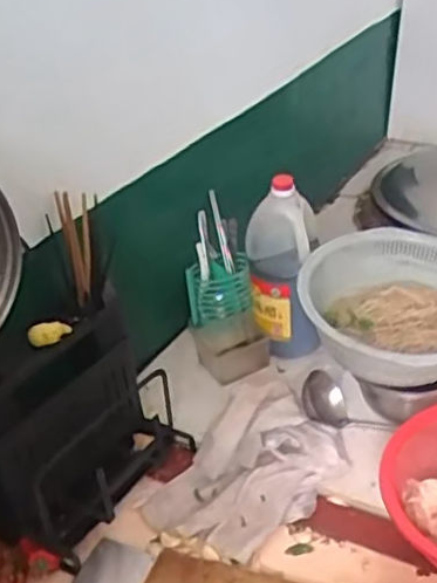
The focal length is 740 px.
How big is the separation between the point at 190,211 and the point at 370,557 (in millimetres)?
695

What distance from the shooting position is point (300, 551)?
34.95 inches

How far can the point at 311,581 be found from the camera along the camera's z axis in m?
0.842

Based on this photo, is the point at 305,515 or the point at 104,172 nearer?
the point at 305,515

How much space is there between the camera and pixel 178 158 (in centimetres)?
124.9

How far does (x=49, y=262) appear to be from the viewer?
3.217ft

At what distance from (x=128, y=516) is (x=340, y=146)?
1171mm

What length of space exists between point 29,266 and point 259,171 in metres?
0.653

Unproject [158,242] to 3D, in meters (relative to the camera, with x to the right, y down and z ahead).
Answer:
(-0.101, -0.081, 1.277)

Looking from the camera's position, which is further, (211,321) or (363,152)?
(363,152)

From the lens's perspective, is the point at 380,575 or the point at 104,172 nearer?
the point at 380,575

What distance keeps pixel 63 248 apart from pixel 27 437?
0.829ft

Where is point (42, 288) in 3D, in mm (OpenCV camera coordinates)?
(-222, -2, 955)

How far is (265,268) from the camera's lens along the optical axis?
3.708 feet

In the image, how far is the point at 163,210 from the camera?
125.8cm

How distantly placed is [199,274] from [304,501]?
1.556ft

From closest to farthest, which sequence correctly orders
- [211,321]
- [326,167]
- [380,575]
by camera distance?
1. [380,575]
2. [211,321]
3. [326,167]

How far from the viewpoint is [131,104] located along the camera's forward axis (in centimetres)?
126.7

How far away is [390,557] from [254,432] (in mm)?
241

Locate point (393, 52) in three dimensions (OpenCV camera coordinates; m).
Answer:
(0.459, -0.624, 1.973)

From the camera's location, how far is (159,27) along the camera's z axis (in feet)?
3.666

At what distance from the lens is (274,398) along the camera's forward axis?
102.2 cm

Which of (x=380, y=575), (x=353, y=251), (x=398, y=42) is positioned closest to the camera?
(x=380, y=575)
